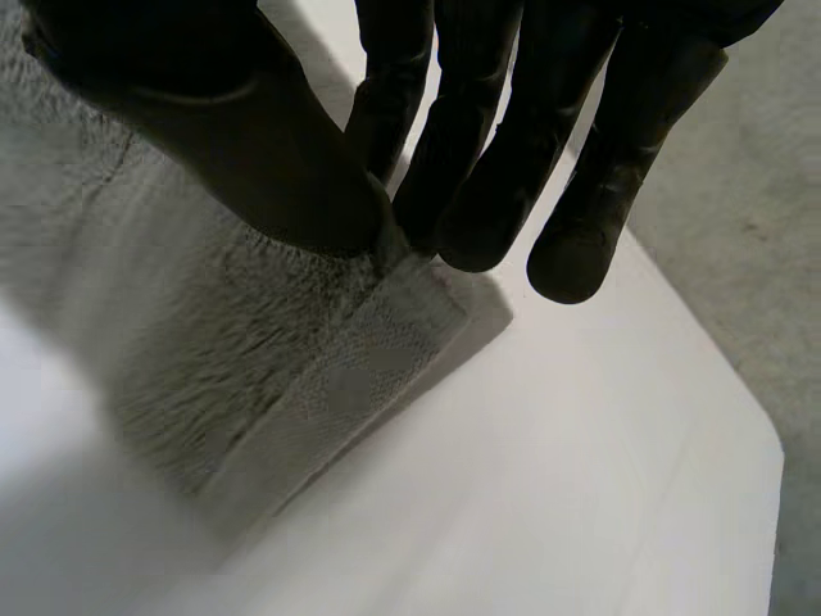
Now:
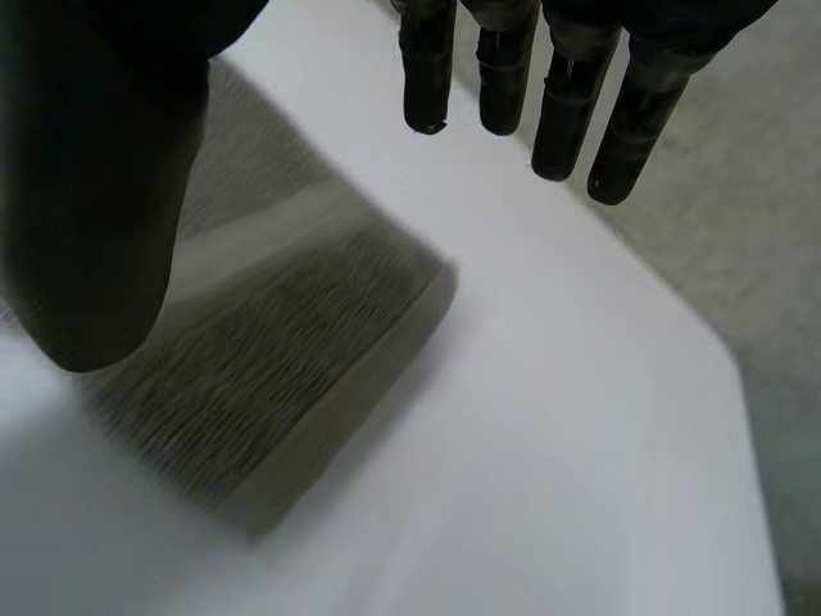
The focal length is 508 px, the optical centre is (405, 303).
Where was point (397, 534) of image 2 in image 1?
[430, 493]
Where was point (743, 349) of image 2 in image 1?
[794, 438]
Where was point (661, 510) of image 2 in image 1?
[658, 549]
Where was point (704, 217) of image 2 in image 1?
[775, 303]
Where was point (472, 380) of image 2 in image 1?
[513, 399]
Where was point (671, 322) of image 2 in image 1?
[719, 395]
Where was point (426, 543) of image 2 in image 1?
[450, 507]
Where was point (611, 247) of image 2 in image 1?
[675, 313]
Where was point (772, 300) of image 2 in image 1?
out of view
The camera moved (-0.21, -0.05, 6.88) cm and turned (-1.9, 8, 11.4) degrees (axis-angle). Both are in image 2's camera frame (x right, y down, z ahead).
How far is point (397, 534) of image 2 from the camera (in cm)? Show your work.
In image 1: (430, 493)
Lens distortion: small
With the camera's turn undone = (430, 493) rotated by (1.9, -8, -11.4) degrees = (395, 472)
Disparity in y = 472 - 534 = -62 px
Pixels from centre = 472 - 303 = 169 px
Depth = (focal length * move down - pixels from centre * move ahead) / disparity = (508 * (-0.05) - 169 * 6.88) / (-62) = (-25.4 - 1162.72) / (-62) = -1188.12 / (-62) = 19.2 cm
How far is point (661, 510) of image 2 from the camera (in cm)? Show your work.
In image 1: (658, 549)
Lens distortion: small
With the camera's turn undone = (658, 549) rotated by (1.9, -8, -11.4) degrees = (610, 471)
Disparity in x = 610 - 661 = -51 px
Pixels from centre = 610 - 405 = 205 px
Depth = (focal length * move right - pixels from centre * move ahead) / disparity = (508 * (-0.21) - 205 * 6.88) / (-51) = (-106.68 - 1410.4) / (-51) = -1517.08 / (-51) = 29.7 cm
